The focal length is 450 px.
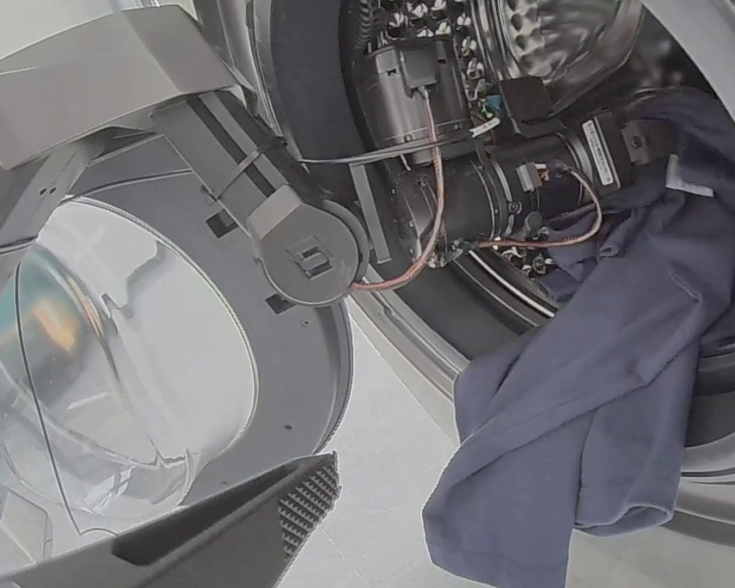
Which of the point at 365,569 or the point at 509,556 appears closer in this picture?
the point at 509,556

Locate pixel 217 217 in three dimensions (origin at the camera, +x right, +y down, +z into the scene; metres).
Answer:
(-0.115, -0.055, 0.345)

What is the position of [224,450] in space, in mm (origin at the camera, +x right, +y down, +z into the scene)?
(-147, 154, 454)

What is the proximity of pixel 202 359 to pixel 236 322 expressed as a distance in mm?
44

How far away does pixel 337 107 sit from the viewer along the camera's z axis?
289 mm

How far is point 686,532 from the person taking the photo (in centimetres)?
21.3

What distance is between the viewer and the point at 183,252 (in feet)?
1.186

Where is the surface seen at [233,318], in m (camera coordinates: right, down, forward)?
(-0.112, 0.021, 0.388)

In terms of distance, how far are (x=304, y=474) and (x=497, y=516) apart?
0.617 ft

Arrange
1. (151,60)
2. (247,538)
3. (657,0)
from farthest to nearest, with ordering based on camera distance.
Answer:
(151,60) → (247,538) → (657,0)

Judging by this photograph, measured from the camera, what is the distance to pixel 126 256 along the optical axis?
0.361 m

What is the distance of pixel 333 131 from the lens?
295 mm

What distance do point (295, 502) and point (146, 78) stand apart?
20.2cm

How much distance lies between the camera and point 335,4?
21.9 cm

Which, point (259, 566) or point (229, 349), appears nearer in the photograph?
point (259, 566)

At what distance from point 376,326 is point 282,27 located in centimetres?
27.9

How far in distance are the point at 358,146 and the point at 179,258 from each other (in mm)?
170

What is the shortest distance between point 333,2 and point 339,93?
0.071m

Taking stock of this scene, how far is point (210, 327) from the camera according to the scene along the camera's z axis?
1.266 feet

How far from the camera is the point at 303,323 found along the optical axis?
1.264ft

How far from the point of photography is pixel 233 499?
0.281 feet

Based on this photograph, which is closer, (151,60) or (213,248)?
(151,60)

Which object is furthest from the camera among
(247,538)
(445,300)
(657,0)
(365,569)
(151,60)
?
(365,569)
